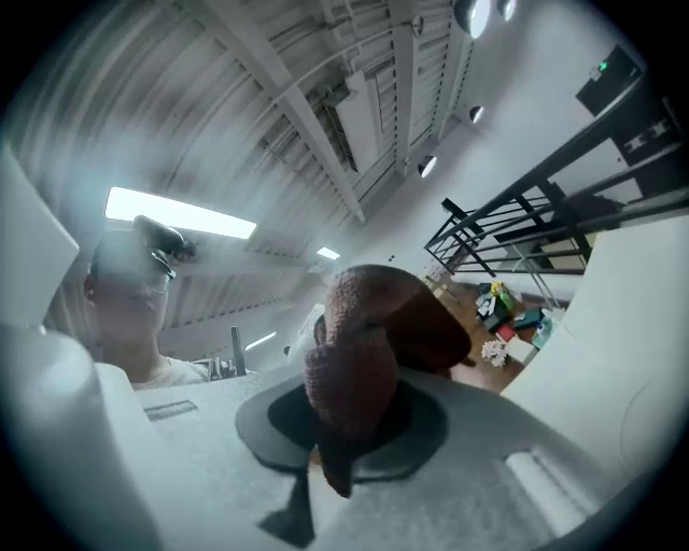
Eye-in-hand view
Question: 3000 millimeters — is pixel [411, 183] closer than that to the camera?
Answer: No.

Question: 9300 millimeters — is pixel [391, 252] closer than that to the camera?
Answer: Yes.

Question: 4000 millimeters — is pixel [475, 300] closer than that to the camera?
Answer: Yes.

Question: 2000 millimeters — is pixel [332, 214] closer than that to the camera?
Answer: No.

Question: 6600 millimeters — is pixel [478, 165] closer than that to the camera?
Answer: Yes.

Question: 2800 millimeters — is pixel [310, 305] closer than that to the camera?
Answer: No.

